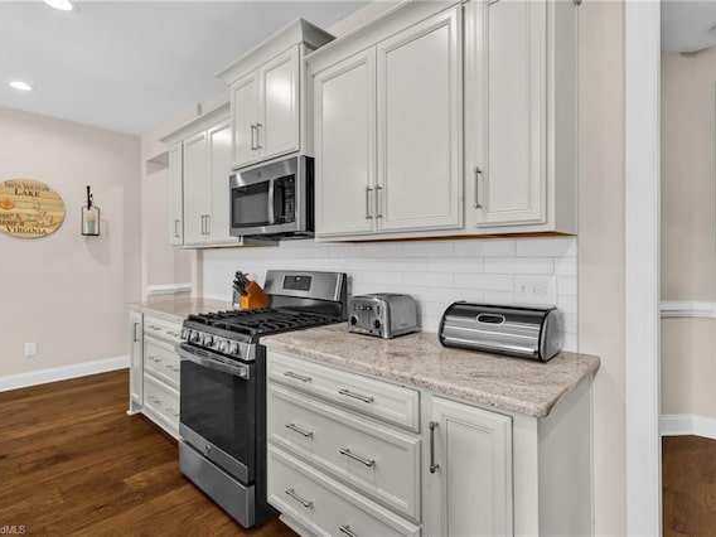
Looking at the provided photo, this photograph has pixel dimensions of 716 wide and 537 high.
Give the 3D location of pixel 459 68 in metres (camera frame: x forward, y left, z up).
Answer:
(1.52, -0.40, 0.78)

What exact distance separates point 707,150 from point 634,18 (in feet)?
6.51

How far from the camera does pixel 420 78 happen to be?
1.65 metres

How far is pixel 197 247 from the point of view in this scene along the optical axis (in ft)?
11.2

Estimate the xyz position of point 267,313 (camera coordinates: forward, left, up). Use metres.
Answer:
(2.57, 0.58, -0.29)

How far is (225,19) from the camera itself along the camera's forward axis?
252 cm

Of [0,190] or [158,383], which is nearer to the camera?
[158,383]

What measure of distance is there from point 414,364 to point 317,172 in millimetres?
1206

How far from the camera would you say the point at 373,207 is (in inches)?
73.1

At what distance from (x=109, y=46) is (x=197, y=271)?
6.24 ft

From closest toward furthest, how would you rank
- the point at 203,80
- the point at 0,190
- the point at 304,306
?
1. the point at 304,306
2. the point at 203,80
3. the point at 0,190

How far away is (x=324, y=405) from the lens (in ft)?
5.28

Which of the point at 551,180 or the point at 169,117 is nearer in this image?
the point at 551,180

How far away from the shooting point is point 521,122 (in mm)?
1366

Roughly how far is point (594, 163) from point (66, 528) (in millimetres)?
2907

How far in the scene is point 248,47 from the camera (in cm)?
286

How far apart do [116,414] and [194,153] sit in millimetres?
2281

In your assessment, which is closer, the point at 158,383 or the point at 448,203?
the point at 448,203

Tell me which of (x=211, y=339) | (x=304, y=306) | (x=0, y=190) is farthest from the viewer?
(x=0, y=190)

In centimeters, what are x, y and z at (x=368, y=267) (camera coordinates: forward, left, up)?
(233, -7, 0)

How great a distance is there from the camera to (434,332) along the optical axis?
2.00 m

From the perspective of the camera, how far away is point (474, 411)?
1149 millimetres

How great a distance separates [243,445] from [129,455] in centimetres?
131
